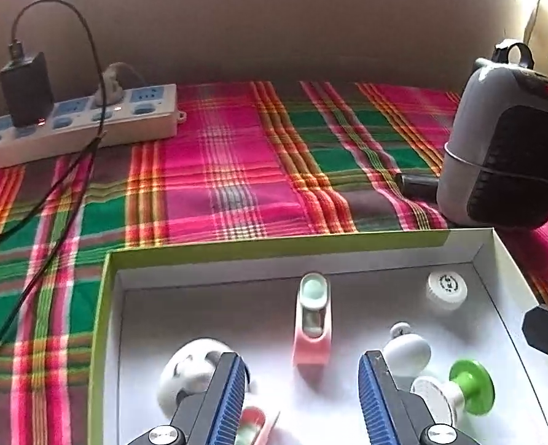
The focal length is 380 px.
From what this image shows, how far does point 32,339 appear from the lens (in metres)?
0.182

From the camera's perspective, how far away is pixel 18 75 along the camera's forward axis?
0.276m

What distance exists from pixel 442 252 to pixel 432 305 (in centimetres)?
3.7

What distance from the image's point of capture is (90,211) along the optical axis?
0.262 meters

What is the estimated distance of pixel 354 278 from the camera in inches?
8.96

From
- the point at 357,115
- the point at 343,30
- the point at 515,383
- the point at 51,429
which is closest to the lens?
the point at 51,429

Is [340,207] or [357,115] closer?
[340,207]

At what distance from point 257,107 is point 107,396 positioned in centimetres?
32.4

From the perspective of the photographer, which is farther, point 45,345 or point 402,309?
point 402,309

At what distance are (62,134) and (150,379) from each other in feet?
0.819

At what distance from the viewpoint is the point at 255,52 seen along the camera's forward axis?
1.537 ft

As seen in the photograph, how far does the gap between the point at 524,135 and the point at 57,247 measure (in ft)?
1.073

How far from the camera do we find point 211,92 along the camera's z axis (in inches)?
16.36

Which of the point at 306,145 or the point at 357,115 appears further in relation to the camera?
the point at 357,115

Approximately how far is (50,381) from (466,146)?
293 mm

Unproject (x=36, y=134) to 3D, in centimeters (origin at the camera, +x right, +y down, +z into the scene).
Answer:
(-22.6, -9.0, 30.3)

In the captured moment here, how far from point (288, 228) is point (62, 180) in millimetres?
194

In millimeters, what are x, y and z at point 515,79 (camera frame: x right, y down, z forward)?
(152, -98, 195)

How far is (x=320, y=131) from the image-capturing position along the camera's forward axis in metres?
0.366

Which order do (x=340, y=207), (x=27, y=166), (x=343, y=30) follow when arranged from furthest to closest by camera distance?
(x=343, y=30) > (x=27, y=166) > (x=340, y=207)

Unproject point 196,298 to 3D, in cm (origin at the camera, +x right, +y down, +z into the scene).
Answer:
(-4.5, 4.3, 21.0)

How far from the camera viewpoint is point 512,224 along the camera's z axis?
0.258 metres

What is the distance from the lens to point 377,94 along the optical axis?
0.453 metres
